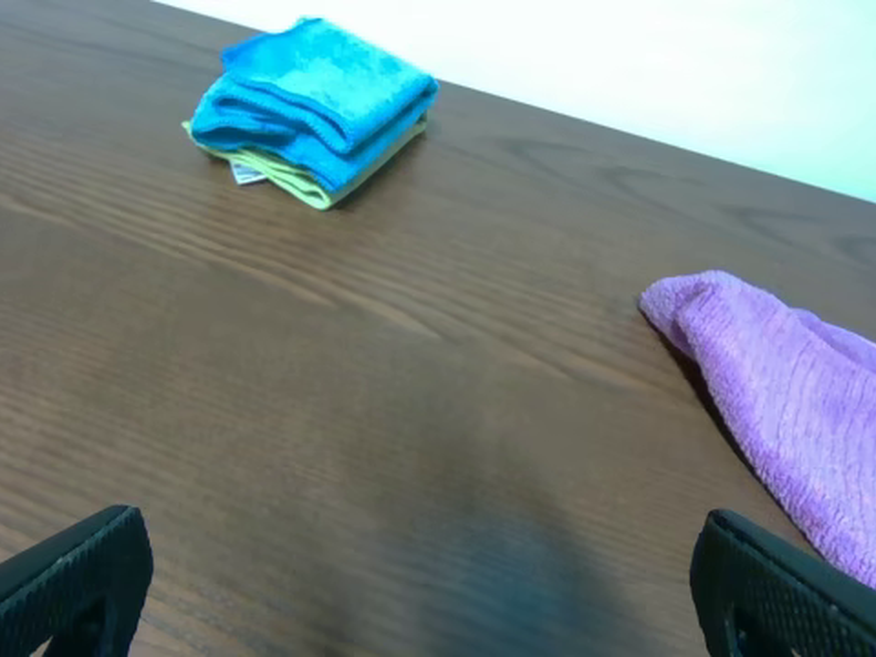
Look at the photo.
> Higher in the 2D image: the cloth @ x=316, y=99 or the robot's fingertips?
the cloth @ x=316, y=99
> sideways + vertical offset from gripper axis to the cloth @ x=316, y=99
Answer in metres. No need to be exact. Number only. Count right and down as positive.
-0.06, -0.04
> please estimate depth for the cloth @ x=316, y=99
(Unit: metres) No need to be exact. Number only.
0.35
